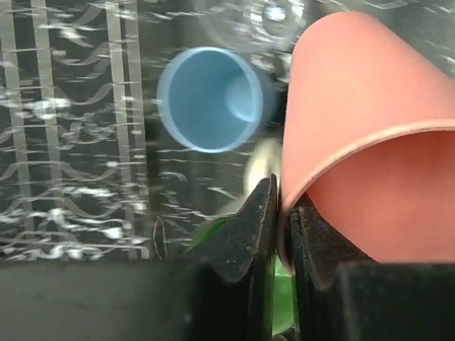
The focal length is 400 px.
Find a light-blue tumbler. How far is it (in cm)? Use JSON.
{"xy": [214, 95], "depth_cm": 36.6}
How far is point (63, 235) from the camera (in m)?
0.468
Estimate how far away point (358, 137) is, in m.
0.105
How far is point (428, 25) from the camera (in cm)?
35.3
